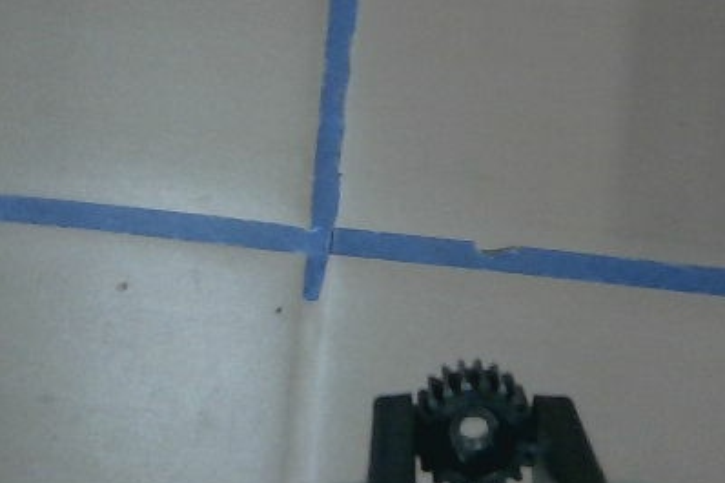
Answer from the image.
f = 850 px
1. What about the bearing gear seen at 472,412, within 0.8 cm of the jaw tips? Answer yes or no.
No
